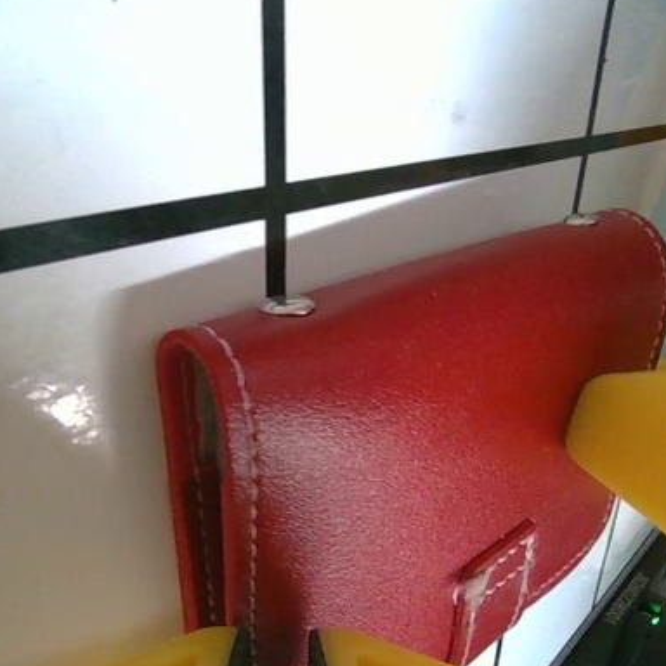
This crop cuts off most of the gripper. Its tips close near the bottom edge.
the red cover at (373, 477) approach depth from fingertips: 0.9 centimeters.
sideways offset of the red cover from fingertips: 1.2 centimeters right.
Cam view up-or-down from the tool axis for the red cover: Up.
